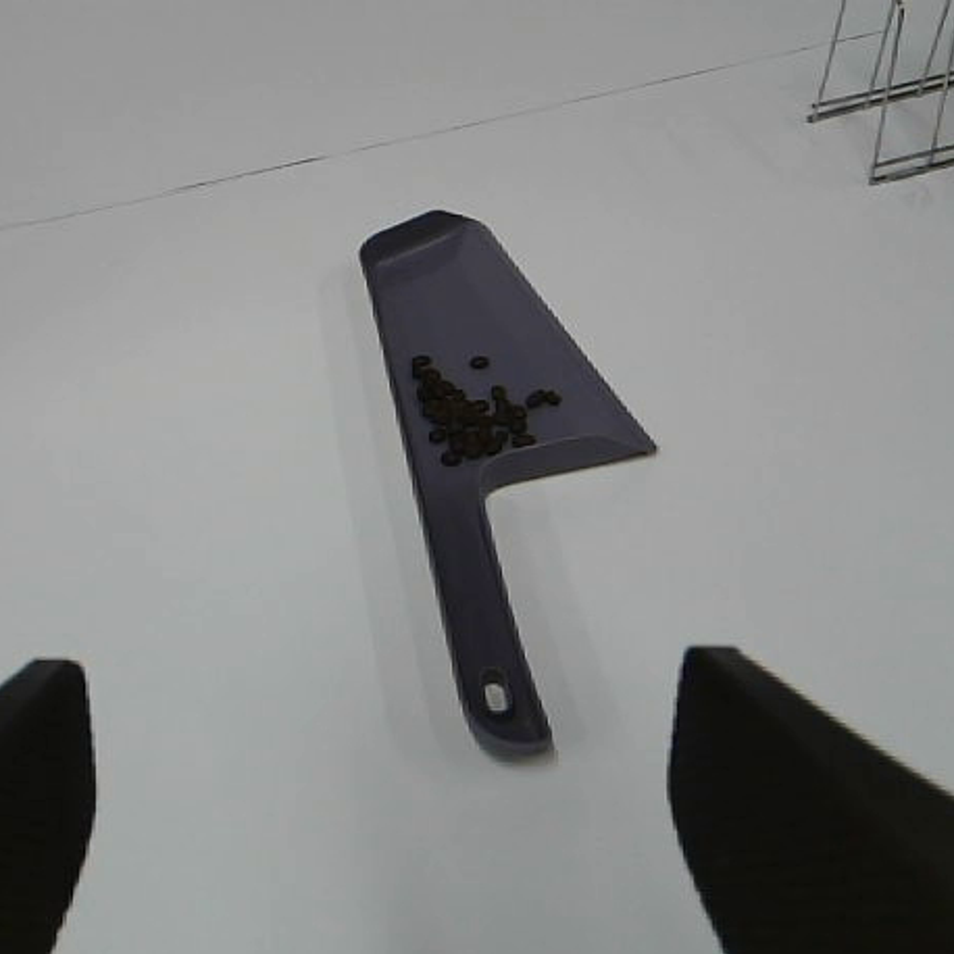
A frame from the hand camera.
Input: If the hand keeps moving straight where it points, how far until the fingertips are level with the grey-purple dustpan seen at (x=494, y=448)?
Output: 35.4cm
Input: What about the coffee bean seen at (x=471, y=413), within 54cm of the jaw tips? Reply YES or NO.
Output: YES
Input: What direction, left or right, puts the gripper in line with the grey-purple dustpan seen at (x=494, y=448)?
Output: Right
